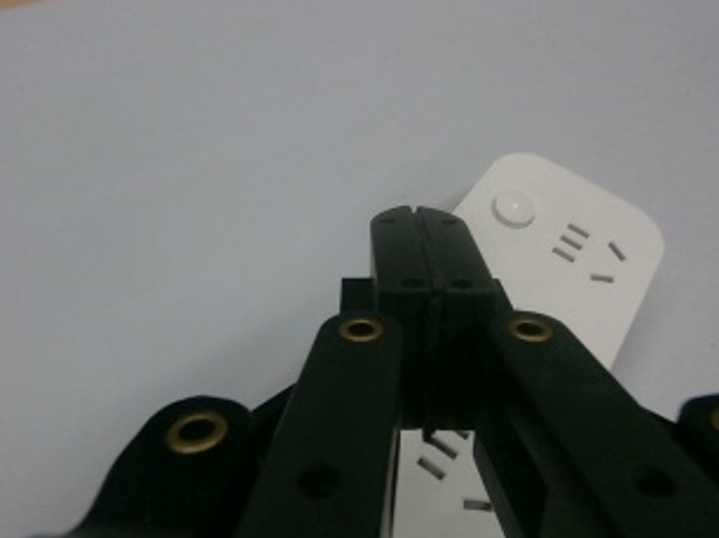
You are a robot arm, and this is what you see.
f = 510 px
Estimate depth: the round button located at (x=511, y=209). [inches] around 6.9 inches
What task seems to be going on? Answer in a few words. Reaching toward a power strip
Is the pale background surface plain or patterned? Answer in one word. Plain
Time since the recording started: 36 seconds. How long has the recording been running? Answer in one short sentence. The recording has been running for 36 seconds.
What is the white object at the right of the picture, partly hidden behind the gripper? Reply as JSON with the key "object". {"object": "power strip"}
